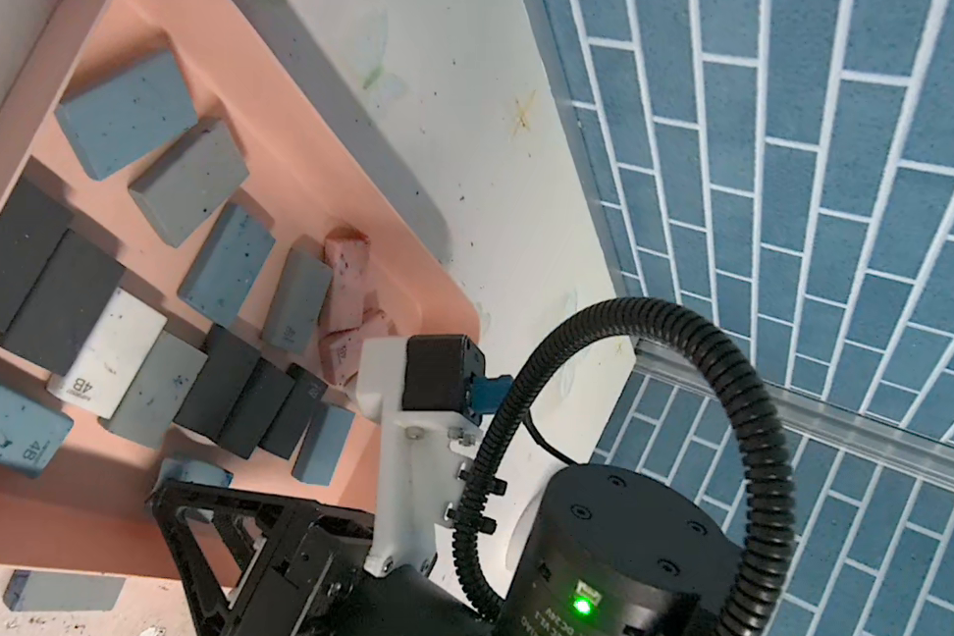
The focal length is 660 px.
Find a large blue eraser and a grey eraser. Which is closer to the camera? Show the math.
Large blue eraser: at (130, 114), depth ≈ 22.9 cm
Grey eraser: at (306, 273), depth ≈ 31.8 cm
Depths: 22.9 < 31.8
Answer: large blue eraser
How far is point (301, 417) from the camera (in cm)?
34.9
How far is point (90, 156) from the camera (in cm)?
22.3
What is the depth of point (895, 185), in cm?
44.0
